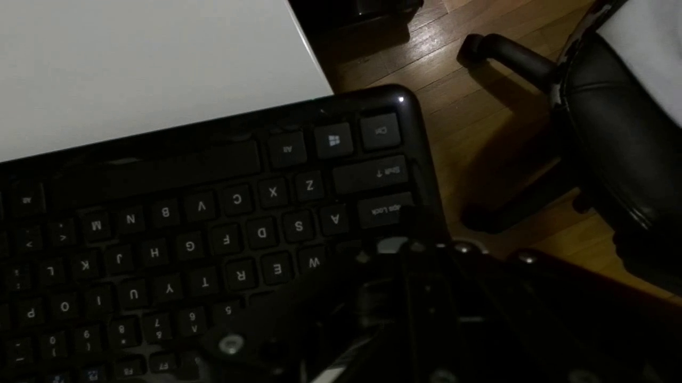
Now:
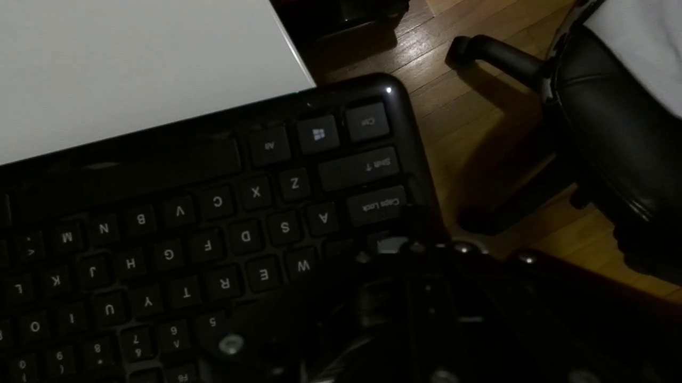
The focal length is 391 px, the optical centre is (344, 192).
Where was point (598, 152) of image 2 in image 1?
[602, 160]
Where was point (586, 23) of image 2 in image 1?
[598, 31]
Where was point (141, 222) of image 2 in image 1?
[166, 215]
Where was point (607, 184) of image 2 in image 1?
[609, 191]
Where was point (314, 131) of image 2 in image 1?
[330, 137]
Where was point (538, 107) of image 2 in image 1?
[546, 110]
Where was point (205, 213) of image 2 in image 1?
[225, 209]
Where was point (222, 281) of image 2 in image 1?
[239, 273]
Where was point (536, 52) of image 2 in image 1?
[548, 54]
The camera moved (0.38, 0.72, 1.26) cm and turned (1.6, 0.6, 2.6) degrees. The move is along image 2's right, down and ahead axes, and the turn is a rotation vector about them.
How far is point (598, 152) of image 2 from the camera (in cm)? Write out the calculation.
Match in image 1: (602, 160)
Lens distortion: small
Without the rotation = (602, 160) rotated by (-1.6, -0.6, -2.6) degrees = (594, 160)
Disparity in y = 160 - 152 = 8 px, too small to triangulate
Estimated depth ≈ 46.4 cm
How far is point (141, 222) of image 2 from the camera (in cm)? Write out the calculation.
Match in image 1: (166, 215)
Lens distortion: small
Without the rotation = (166, 215) rotated by (-1.6, -0.6, -2.6) degrees = (162, 234)
Disparity in x = 162 - 141 = 21 px
Pixels from centre = 162 - 344 = -182 px
Depth = (focal length * move right - pixels from centre * move ahead) / disparity = (391 * 0.38 - (-182) * 1.26) / 21 = (148.58 - (-229.32)) / 21 = 377.9 / 21 = 18.0 cm
